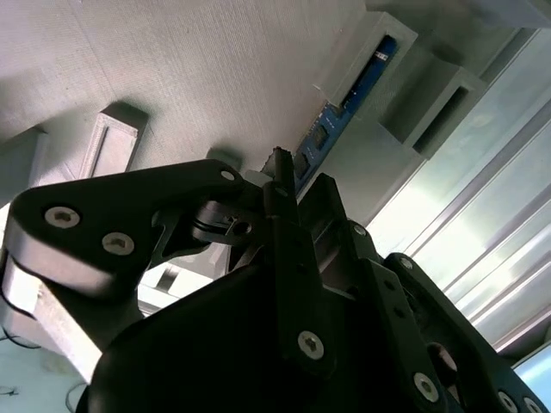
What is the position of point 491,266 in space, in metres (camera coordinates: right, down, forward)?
(0.137, 0.039, 0.213)

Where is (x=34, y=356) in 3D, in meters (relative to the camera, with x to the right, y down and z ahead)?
(-0.952, 0.606, 1.335)

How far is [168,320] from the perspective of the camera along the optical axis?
6.5 cm

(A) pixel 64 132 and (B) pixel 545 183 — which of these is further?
(B) pixel 545 183

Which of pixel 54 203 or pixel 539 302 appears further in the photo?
pixel 539 302

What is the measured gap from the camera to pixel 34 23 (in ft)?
0.432

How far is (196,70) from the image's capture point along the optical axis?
14.3 cm

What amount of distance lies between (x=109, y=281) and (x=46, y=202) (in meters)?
0.024

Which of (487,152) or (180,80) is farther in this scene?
(487,152)

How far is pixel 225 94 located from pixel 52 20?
0.234 ft

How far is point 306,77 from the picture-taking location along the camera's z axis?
14.6cm

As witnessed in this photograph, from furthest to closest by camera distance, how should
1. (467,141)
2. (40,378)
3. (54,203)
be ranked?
(40,378), (467,141), (54,203)

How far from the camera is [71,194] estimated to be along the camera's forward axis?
7.8cm

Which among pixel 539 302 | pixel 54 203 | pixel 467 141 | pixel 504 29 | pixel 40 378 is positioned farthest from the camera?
pixel 40 378

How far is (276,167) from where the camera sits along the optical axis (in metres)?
0.141

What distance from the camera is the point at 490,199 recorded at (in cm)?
18.7

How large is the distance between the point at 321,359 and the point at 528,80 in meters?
0.165

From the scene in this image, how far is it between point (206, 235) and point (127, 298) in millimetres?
38

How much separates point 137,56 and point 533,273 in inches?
10.17

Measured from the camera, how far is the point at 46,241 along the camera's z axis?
0.066 m

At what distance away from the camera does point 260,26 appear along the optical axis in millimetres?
135

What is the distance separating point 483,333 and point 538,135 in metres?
0.150

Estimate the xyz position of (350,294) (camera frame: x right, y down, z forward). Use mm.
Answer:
(22, 26, 97)
